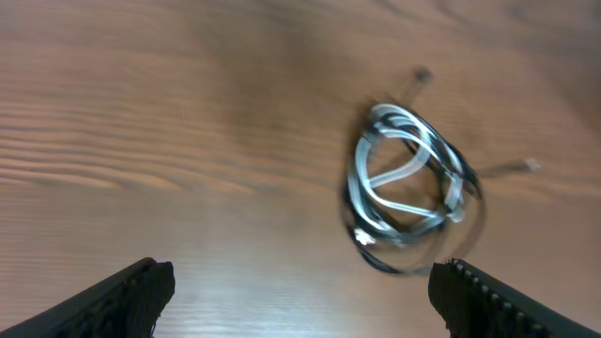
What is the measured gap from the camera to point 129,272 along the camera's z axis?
83 millimetres

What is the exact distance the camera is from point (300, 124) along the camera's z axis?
1.105 feet

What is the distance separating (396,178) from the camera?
346mm

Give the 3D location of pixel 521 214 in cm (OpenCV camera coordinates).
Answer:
(26.4, 5.5, 36.5)

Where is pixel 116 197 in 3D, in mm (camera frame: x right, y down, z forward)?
(-185, 28, 300)

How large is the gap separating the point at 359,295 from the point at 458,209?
15.2 centimetres

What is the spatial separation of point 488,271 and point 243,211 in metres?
0.289

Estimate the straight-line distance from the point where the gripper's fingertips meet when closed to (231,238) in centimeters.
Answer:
23.2

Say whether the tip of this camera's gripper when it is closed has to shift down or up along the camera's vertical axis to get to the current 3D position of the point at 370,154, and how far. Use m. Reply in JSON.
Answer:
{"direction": "up", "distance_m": 0.050}

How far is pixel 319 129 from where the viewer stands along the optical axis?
339mm

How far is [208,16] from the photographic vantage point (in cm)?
33.5

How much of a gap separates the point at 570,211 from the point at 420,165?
0.207 metres

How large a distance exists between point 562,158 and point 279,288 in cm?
38.5

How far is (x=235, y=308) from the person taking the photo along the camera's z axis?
1.002 ft

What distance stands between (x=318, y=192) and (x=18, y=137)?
0.990 ft

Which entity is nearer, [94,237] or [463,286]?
[463,286]

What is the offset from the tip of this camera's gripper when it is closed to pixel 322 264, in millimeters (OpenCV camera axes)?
(22, 67, 228)

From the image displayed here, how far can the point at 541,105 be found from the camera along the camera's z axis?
38.7 centimetres

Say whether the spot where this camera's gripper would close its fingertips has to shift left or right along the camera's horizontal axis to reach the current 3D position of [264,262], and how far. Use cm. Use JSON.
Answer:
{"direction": "left", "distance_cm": 3.9}

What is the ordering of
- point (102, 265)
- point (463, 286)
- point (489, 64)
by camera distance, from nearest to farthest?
point (463, 286) → point (102, 265) → point (489, 64)

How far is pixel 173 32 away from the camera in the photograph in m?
0.327

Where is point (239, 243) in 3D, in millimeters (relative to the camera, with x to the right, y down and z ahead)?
(-65, 76, 313)

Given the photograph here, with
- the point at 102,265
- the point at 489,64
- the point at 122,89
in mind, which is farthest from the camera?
the point at 489,64

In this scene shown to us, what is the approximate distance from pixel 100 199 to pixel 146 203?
0.146ft

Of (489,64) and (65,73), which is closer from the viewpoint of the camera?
(65,73)

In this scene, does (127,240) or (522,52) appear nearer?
(127,240)

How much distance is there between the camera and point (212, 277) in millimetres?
305
